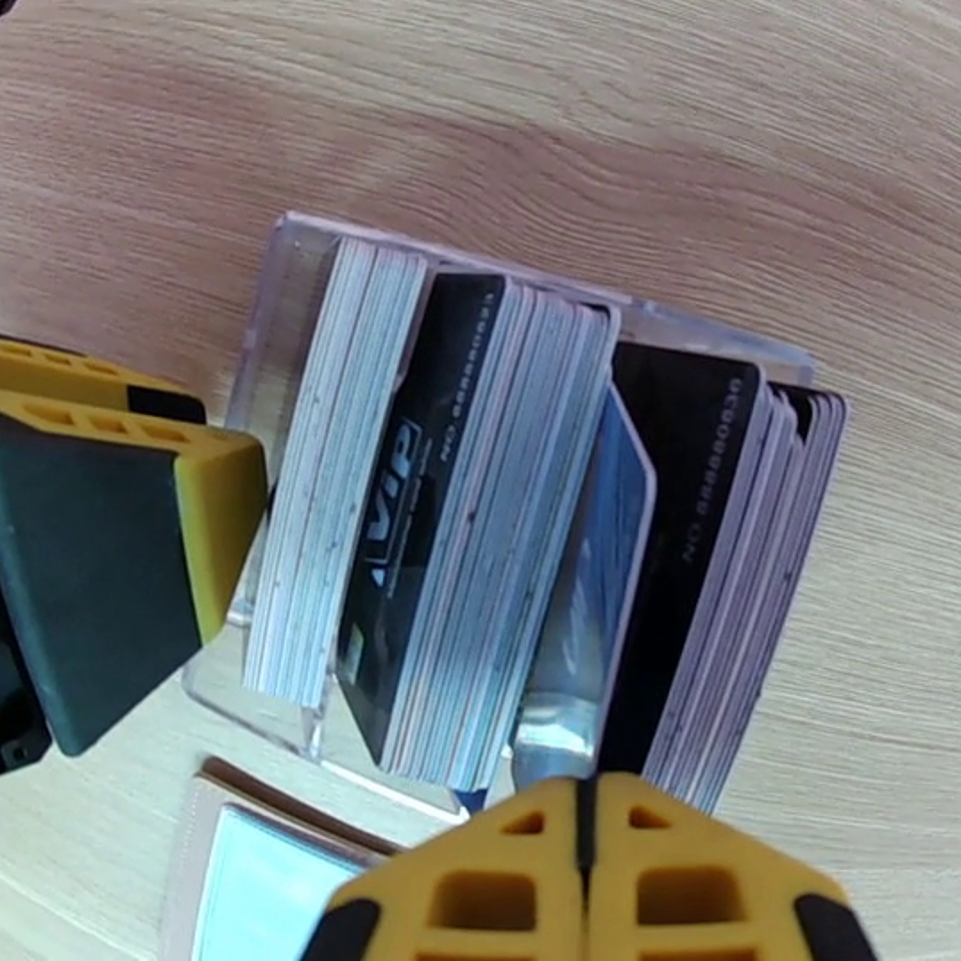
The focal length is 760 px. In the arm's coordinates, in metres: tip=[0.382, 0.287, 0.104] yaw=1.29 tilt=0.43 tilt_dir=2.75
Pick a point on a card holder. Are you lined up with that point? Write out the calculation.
Card holder: at (321, 732)
Where the gripper would land: (588, 749)
Offset right in the image ≈ -0.069 m
Offset up in the image ≈ -0.036 m (as if seen from straight overhead; perspective puts the point's pixel above the landing spot)
Image right, in the arm's axes = (cos(yaw), sin(yaw)) = (cos(1.29), sin(1.29)) = (0.277, 0.961)
Image up, in the arm's axes = (-sin(yaw), cos(yaw)) = (-0.961, 0.277)
Move = offset right × image right + offset up × image up = -0.069 × (0.277, 0.961) + (-0.036) × (-0.961, 0.277) = (0.015, -0.076) m
New position = tip + move = (0.382, 0.287) + (0.015, -0.076) = (0.397, 0.211) m
Distance to move = √(0.015² + (-0.076)²) = 0.077 m
Lined up (within 0.02 m)? 0.077 ≥ 0.02, so no
